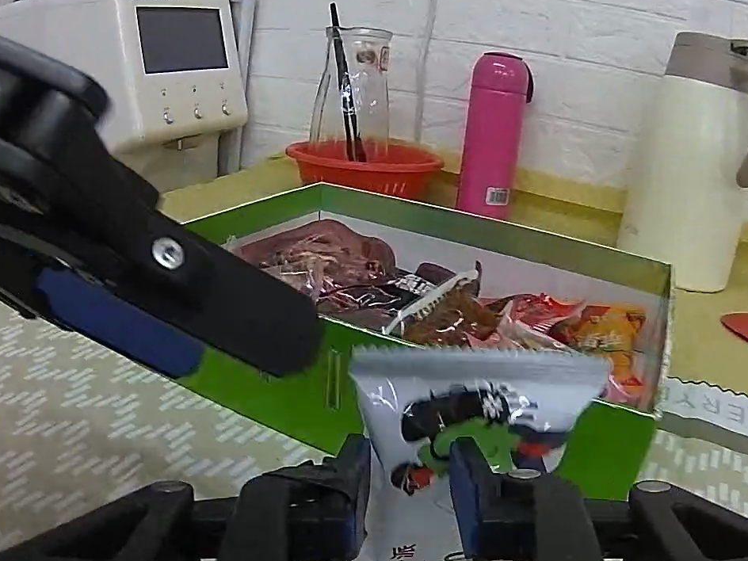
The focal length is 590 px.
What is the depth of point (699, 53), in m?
0.504
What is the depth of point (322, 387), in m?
0.255
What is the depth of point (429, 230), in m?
0.443
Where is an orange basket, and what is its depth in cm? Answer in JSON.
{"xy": [404, 171], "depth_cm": 63.1}
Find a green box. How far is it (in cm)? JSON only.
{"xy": [312, 407], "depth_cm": 26.3}
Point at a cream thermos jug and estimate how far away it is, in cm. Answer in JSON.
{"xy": [708, 143], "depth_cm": 51.3}
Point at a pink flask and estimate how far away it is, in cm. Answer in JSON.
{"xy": [501, 92], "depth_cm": 62.3}
